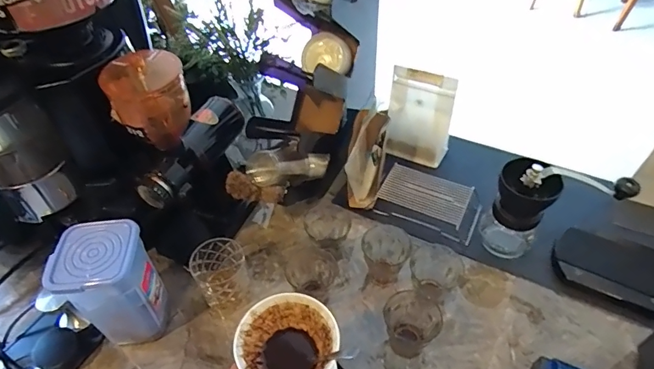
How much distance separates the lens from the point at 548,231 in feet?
2.49

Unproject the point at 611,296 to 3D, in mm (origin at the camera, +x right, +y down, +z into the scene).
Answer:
(433, 171, 672)

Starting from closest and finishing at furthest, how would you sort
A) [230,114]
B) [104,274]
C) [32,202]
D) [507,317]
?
[104,274] < [32,202] < [507,317] < [230,114]

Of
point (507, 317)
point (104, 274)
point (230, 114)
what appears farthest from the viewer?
point (230, 114)

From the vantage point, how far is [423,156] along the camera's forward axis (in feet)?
2.94

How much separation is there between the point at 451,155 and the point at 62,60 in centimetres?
71.6

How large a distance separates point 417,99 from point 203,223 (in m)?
0.47

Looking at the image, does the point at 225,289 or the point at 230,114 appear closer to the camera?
the point at 225,289

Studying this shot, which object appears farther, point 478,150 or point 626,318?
point 478,150

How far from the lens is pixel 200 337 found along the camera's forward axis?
0.66 metres

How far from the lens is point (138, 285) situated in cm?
56.0

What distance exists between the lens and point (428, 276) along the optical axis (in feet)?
2.32

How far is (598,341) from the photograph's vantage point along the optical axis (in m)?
0.63

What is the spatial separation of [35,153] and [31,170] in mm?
28

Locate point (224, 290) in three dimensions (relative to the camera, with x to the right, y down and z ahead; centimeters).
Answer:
(-15.3, 15.9, 63.4)

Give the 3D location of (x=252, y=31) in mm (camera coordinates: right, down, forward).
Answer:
(-155, -317, 893)

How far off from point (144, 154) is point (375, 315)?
1.463 feet

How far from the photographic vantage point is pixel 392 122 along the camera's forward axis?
892mm

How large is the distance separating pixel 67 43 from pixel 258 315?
453 millimetres

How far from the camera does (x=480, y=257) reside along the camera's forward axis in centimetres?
74.8

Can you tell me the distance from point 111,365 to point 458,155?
73.7cm

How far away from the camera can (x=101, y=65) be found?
0.56 meters
